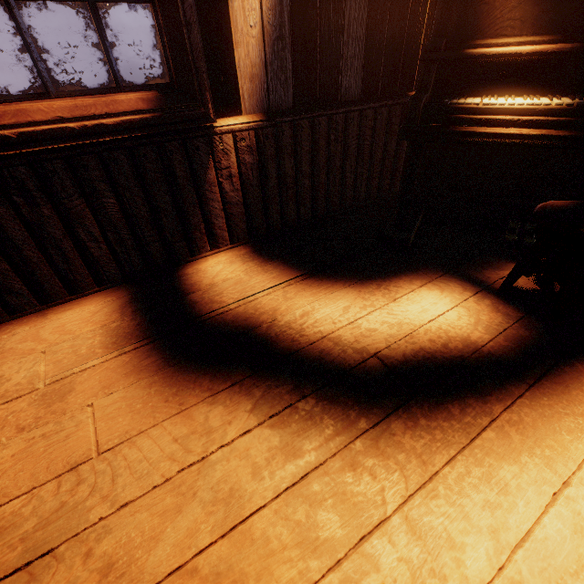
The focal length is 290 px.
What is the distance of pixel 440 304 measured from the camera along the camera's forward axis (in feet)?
5.50

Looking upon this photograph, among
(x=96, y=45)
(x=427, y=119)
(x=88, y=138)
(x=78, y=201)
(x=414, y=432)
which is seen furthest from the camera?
(x=96, y=45)

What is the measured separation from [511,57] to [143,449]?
104 inches

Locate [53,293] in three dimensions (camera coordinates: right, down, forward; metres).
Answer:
(-1.45, 0.01, 1.78)

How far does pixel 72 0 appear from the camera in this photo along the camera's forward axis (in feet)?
4.18

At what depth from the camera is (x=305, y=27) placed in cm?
180

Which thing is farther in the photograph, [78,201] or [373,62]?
[373,62]

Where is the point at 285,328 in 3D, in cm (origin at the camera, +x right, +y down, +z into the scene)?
(-4, 20, 159)

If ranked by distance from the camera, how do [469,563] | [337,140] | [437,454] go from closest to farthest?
[469,563] → [437,454] → [337,140]

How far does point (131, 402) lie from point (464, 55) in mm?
2545

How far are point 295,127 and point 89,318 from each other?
5.96 feet

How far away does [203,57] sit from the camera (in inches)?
60.9

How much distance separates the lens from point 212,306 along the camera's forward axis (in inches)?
68.6

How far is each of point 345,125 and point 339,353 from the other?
5.91 feet

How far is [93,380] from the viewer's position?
138cm

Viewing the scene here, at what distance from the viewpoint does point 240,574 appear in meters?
0.83

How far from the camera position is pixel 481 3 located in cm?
166

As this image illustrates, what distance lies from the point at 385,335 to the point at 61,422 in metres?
1.51

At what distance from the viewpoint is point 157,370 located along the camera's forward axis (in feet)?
4.60

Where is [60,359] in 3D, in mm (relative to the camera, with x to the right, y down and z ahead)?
(-1175, 341, 1483)

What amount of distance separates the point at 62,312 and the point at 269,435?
152cm

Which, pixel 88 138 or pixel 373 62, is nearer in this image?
pixel 88 138

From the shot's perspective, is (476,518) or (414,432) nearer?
(476,518)
